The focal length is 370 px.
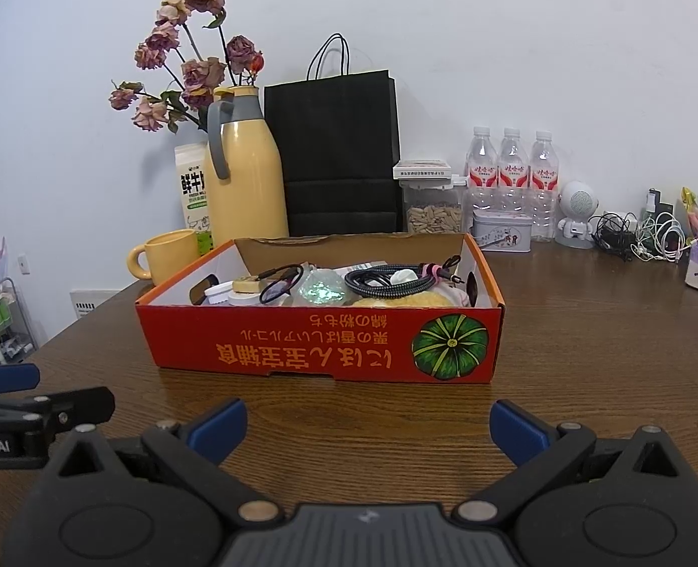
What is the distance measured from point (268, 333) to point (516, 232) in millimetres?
494

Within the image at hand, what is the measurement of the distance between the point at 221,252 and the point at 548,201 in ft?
1.95

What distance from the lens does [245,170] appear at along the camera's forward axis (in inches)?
22.20

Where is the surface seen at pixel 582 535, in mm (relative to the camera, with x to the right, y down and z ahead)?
(36, 39, 40)

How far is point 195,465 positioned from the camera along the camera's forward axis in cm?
6.6

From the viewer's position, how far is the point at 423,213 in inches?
25.29

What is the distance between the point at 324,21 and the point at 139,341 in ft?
2.33

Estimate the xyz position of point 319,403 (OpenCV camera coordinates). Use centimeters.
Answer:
(-2.4, 9.3, 28.0)

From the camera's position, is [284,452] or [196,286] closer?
[284,452]

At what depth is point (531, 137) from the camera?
25.72 inches

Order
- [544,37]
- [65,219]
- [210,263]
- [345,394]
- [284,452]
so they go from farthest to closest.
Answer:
[65,219] > [544,37] > [210,263] > [345,394] > [284,452]

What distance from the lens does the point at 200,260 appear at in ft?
1.42

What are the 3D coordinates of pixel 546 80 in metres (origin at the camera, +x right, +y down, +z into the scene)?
(0.390, -0.424, 0.599)

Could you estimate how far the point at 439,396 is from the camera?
27.7 centimetres

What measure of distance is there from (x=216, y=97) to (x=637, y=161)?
2.767 feet

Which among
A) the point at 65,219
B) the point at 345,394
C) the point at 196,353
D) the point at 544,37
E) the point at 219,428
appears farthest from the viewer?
the point at 65,219

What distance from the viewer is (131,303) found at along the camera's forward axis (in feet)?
1.72

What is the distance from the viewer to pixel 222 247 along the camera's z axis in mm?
485

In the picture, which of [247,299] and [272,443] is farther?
[247,299]

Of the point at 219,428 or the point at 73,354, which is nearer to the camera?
the point at 219,428

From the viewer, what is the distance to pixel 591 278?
0.49m

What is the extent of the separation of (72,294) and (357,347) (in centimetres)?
136.1

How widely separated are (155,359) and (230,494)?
1.090 ft
